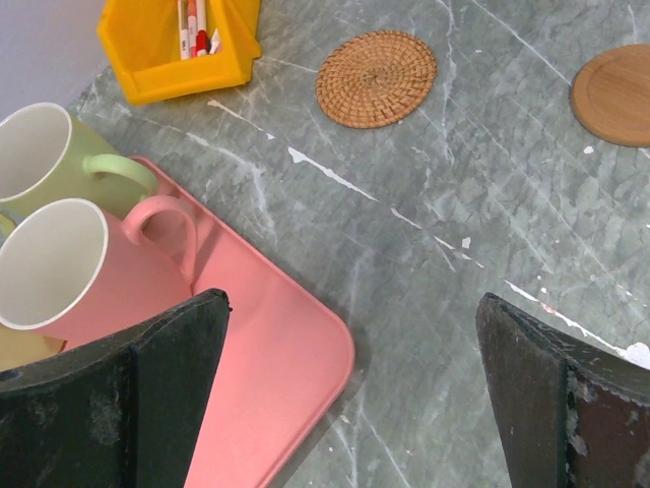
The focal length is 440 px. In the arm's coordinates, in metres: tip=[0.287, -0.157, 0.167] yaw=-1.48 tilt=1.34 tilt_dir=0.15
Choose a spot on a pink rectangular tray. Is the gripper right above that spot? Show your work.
Pink rectangular tray: pixel (274, 355)
Spot straight below the gripper: (416, 372)
Offset right in the image ≈ -0.099 m
Offset up in the image ≈ 0.014 m
Image right, in the arm's axes = (cos(yaw), sin(yaw)) = (cos(-1.48), sin(-1.48)) = (0.091, -0.996)
Image up, in the arm's axes = (-sin(yaw), cos(yaw)) = (0.996, 0.091)
Move = offset right · image right + offset up · image up = -0.099 · (0.091, -0.996) + 0.014 · (0.996, 0.091) = (0.005, 0.100) m
Target = tip + move = (0.287, -0.157) + (0.005, 0.100) = (0.292, -0.057) m
Distance to move = √(0.005² + 0.100²) = 0.100 m
Lined up (within 0.02 m)? 0.100 ≥ 0.02, so no
